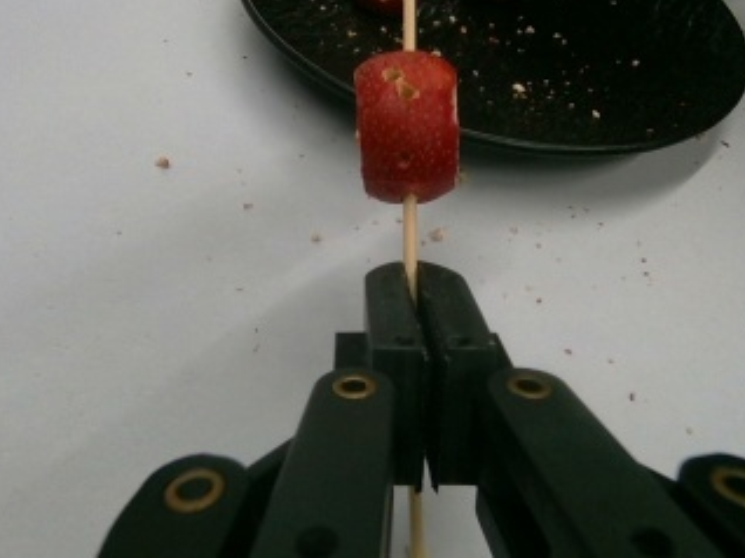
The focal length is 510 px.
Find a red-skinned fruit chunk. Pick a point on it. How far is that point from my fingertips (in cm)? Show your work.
Where the fingertips would meet: at (399, 310), depth: about 11.4 cm
Red-skinned fruit chunk: at (406, 80), depth: about 8.4 cm
Ahead = object depth - fingertip depth = 8.4 - 11.4 = -3.0 cm
Right of the fingertips: about -0.1 cm
Down from the fingertips: about -4.0 cm
Straight-line distance = sqrt(ahead^2 + right^2 + down^2) = sqrt((-3.0)^2 + (-0.1)^2 + (-4.0)^2) = 5.0 cm
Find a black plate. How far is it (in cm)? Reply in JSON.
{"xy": [603, 73], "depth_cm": 20.0}
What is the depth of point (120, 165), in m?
0.160
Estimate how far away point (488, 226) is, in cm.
16.2
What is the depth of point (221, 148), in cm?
16.9
